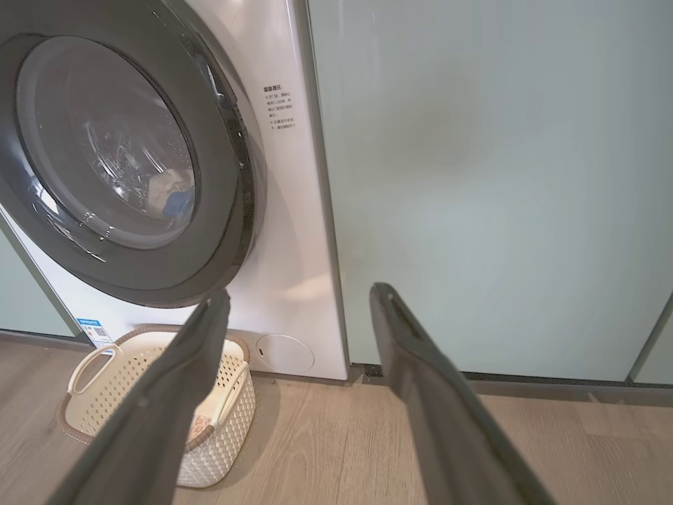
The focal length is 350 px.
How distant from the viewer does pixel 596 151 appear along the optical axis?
1.189 feet

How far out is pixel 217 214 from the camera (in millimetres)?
422

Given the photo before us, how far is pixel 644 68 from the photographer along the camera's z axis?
318mm

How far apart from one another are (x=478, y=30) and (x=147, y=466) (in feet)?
1.264

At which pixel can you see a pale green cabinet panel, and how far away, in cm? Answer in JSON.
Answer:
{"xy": [519, 175], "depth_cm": 38.4}

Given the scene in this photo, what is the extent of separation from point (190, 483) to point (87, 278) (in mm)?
368

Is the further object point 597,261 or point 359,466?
point 359,466

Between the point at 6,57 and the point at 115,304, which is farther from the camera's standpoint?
the point at 115,304

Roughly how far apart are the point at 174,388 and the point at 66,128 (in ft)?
1.888

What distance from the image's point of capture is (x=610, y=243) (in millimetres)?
416

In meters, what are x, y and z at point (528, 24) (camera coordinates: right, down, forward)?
(0.167, -0.200, 0.308)

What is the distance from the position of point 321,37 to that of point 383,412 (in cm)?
56.6

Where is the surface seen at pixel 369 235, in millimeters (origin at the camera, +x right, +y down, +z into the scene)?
(41, -22, 448)

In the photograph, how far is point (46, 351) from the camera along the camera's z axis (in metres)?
0.830

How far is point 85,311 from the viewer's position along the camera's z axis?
2.149 ft

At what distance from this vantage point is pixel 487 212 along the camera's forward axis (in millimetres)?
412

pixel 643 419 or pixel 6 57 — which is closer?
pixel 6 57

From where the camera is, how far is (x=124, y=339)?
0.606 meters

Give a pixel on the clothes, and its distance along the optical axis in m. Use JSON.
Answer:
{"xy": [168, 196], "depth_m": 0.478}
